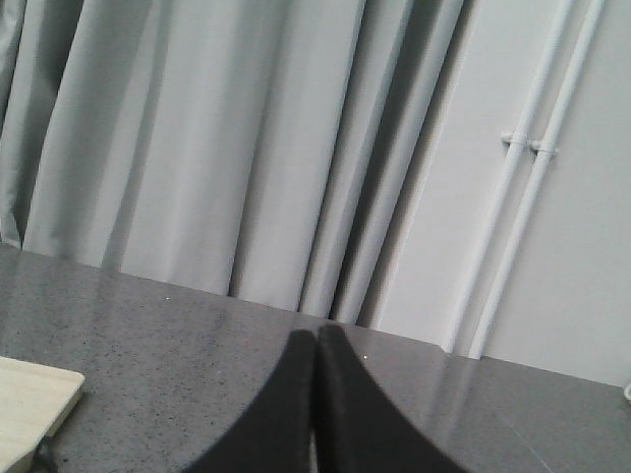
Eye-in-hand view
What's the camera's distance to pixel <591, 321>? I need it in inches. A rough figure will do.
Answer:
Depth: 33 inches.
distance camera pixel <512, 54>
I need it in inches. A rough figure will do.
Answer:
29 inches from the camera.
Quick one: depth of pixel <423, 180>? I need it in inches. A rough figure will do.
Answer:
Pixel <423, 180> sits about 30 inches away.
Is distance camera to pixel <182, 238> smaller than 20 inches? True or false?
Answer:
false
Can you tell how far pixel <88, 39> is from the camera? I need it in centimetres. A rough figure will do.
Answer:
I'd say 66 centimetres.
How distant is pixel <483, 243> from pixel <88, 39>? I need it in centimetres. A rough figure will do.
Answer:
Just about 63 centimetres.
